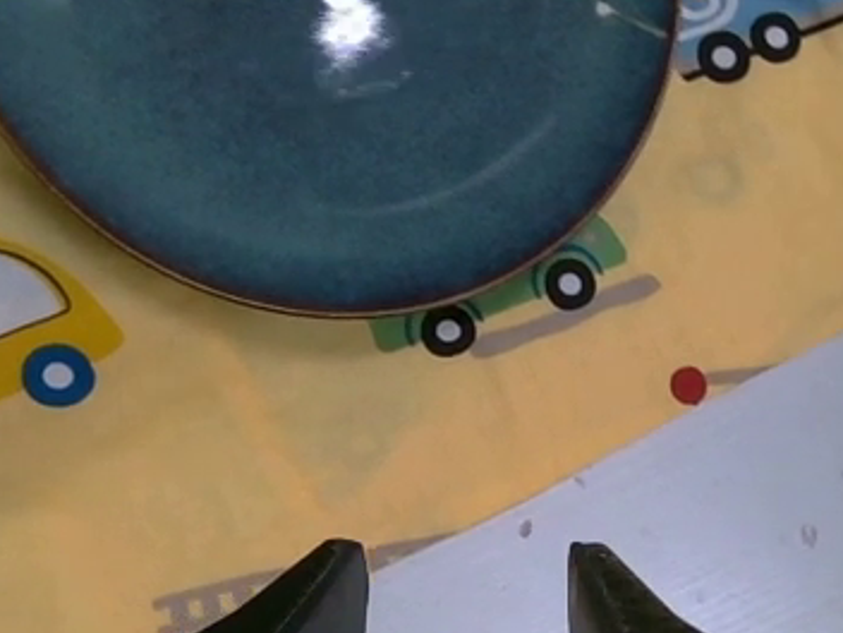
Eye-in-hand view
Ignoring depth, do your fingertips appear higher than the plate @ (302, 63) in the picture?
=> no
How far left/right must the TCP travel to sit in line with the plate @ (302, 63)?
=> 5.2 cm to the left
